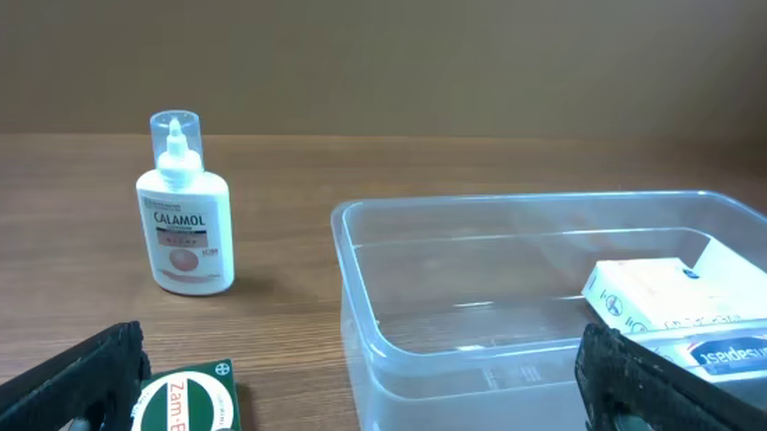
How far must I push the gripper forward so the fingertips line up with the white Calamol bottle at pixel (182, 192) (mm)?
Roughly 191 mm.

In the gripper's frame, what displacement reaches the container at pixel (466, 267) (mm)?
The fingertips will meet the container at pixel (466, 267) after a gripper-frame move of 78 mm right, 132 mm down and 208 mm forward.

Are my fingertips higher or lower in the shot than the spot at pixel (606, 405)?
The fingertips are higher in the shot.

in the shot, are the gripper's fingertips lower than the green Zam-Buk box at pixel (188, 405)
No.

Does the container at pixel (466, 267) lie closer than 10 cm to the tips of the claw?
No.

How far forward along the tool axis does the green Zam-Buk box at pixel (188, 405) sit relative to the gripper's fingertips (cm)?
Roughly 9.0 cm ahead of the tips.

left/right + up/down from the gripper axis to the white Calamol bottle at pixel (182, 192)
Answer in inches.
To center the white Calamol bottle at pixel (182, 192) on the tool axis, the gripper moves 4.6 in left and 2.4 in down.

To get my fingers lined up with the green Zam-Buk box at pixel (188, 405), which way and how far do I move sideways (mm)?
It's 92 mm left.

